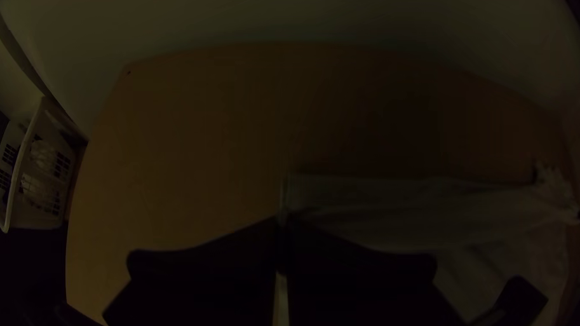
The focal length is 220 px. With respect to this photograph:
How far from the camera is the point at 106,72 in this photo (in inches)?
11.65

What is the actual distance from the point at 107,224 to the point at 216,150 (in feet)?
0.50

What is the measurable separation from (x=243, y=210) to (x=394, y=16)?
326mm

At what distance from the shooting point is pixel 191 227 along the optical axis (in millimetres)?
174

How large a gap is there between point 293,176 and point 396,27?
27.9 centimetres

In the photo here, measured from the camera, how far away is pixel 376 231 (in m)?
0.16

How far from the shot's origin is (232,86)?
0.782 ft

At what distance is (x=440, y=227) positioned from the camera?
15.6 centimetres

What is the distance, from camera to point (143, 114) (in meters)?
0.23

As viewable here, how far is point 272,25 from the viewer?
271mm

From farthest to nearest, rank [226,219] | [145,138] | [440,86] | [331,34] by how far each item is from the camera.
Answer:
[331,34], [440,86], [145,138], [226,219]

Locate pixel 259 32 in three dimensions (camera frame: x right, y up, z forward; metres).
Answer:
(-0.043, 0.192, 0.281)

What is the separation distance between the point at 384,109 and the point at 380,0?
16.6 cm

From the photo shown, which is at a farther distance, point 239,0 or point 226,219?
point 239,0

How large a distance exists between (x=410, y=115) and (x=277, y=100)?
15.2 centimetres

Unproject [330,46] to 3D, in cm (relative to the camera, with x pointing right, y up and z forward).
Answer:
(5.7, 16.2, 27.0)

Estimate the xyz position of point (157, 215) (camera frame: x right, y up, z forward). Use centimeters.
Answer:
(-12.5, -5.0, 17.7)

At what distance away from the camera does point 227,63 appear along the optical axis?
0.842 ft

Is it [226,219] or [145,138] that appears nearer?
[226,219]

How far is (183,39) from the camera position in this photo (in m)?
0.27

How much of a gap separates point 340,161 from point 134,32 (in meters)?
0.36

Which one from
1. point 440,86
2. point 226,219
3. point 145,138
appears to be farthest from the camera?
point 440,86

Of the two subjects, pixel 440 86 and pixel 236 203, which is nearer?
pixel 236 203
